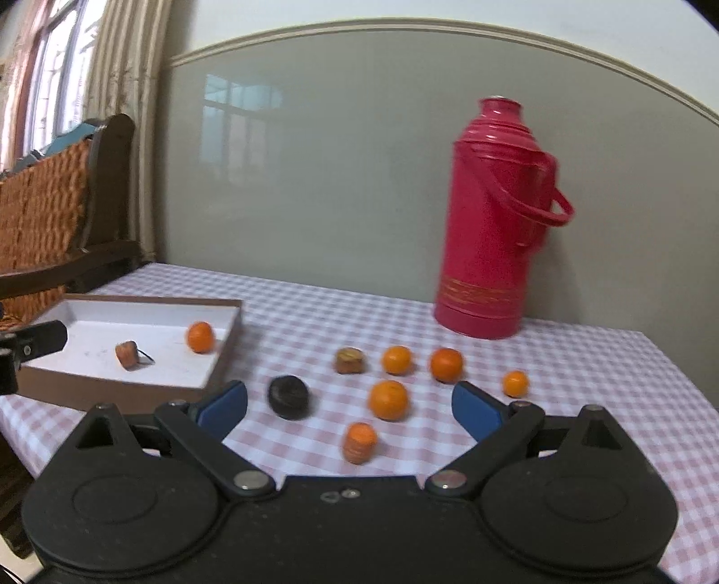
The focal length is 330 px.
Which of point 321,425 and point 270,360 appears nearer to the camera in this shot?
point 321,425

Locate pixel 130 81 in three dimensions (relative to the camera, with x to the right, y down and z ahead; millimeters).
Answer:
(-582, -586, 585)

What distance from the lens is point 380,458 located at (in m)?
0.254

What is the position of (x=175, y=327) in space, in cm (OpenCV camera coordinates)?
(-25.2, 3.3, 43.2)

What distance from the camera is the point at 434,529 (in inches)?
1.73

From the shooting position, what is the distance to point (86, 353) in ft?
1.097

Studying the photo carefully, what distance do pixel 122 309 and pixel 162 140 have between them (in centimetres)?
52.8

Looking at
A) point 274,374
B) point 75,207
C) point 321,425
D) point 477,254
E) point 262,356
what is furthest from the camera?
point 75,207

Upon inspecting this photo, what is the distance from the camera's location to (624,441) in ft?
0.198

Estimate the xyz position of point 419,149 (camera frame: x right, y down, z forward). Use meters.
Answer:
(0.124, -0.282, 0.554)

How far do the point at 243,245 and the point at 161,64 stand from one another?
1.852 ft

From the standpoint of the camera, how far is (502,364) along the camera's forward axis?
0.406 meters

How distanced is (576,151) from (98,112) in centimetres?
115.8

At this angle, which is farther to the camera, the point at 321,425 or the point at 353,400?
the point at 353,400

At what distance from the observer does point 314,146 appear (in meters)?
0.602

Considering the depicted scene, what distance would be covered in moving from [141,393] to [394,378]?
0.865 ft

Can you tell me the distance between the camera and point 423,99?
519 millimetres

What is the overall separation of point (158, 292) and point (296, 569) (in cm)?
63.7

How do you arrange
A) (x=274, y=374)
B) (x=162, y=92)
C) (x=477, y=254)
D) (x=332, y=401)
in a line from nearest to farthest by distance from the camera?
1. (x=332, y=401)
2. (x=274, y=374)
3. (x=477, y=254)
4. (x=162, y=92)

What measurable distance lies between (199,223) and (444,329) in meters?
0.603

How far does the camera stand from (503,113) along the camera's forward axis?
398mm

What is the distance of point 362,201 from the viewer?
614mm

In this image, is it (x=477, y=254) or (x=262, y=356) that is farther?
(x=477, y=254)
